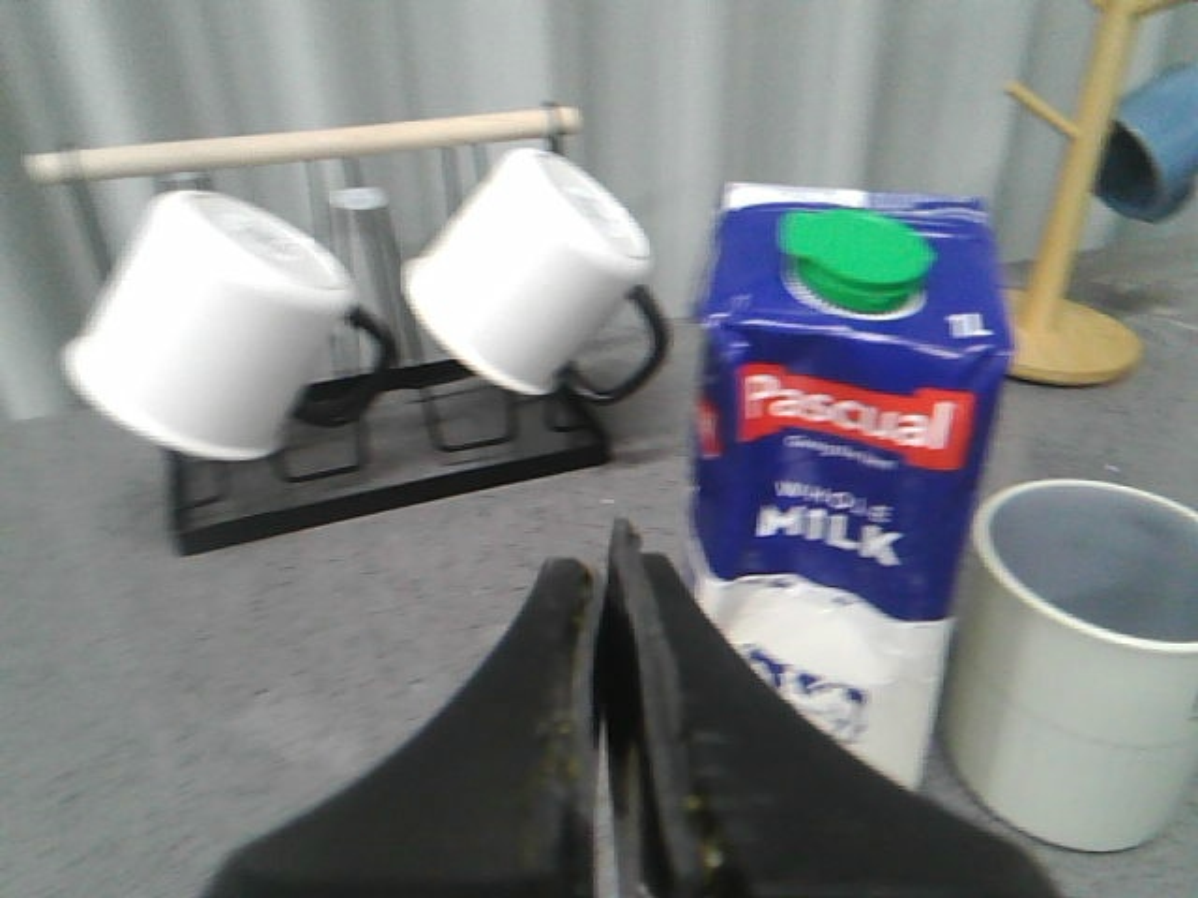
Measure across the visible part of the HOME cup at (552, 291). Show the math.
Real span ≈ 11.3 cm
Opposite edges: (480, 374), (625, 210)
Apparent span = √((625 - 480)² + (374 - 210)²) = 219 px
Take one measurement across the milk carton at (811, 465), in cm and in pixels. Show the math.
Real span ≈ 7.1 cm
Opposite edges: (696, 441), (974, 500)
Apparent span = √((974 - 696)² + (500 - 441)²) = 284 px
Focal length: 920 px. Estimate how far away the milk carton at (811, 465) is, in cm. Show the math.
Distance = focal length × real span / apparent span = 920 × 7.1 / 284 = 23.0 cm
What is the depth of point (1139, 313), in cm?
68.6
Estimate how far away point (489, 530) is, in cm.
46.7
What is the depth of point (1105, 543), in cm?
31.8
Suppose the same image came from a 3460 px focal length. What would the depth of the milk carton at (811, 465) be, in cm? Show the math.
Distance = focal length × real span / apparent span = 3460 × 7.1 / 284 = 86.5 cm
